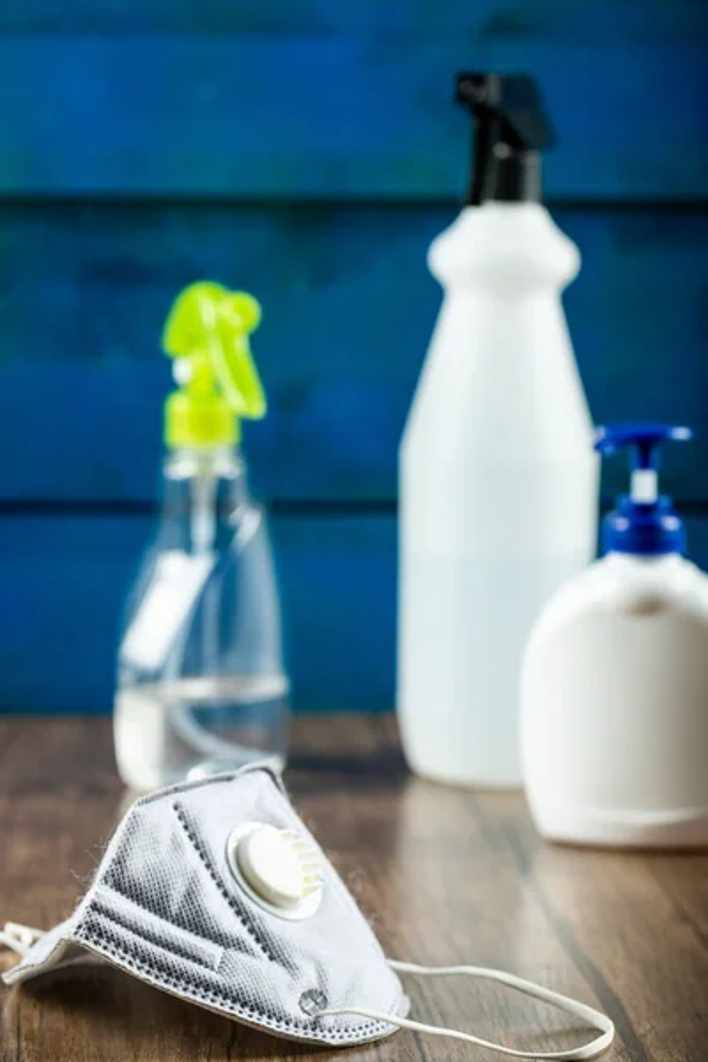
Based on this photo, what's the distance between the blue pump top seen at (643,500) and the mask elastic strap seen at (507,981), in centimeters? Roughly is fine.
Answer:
23 centimeters.
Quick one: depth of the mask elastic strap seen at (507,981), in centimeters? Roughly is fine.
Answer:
84 centimeters.
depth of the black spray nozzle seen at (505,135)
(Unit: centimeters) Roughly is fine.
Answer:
106 centimeters.
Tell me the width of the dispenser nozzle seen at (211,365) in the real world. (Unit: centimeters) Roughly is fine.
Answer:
3 centimeters.
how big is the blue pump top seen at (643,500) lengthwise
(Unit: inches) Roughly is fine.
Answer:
2 inches.
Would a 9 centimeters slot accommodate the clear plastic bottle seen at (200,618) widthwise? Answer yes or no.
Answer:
Yes.
